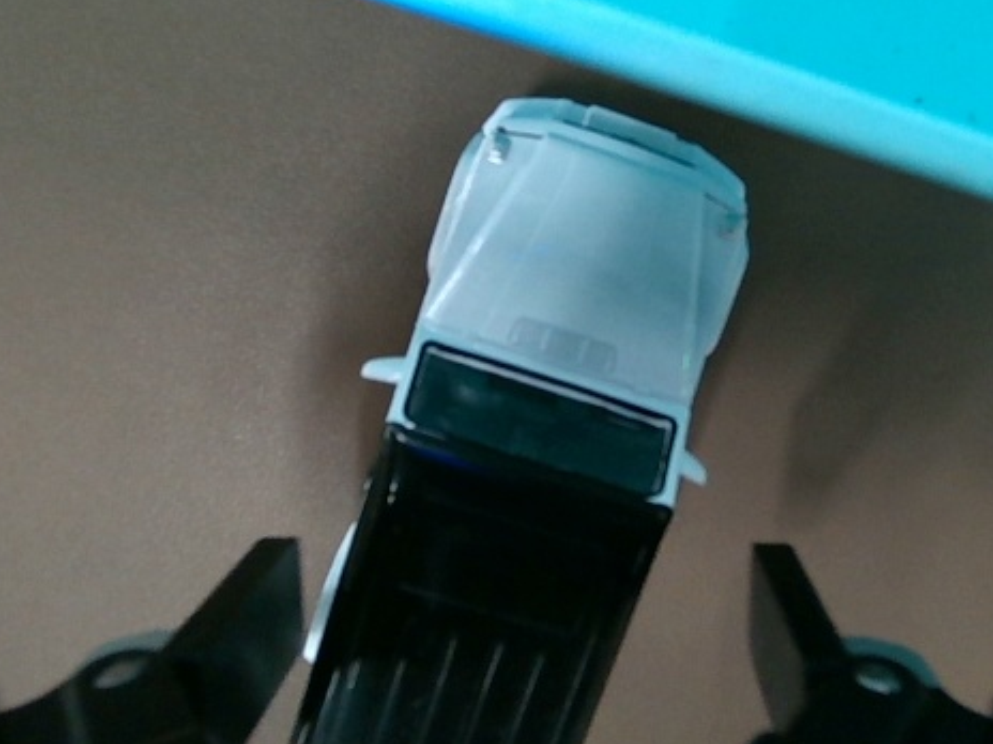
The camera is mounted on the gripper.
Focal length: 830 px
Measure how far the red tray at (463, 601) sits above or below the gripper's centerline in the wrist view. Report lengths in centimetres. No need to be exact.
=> No red tray in view, so I can't say.
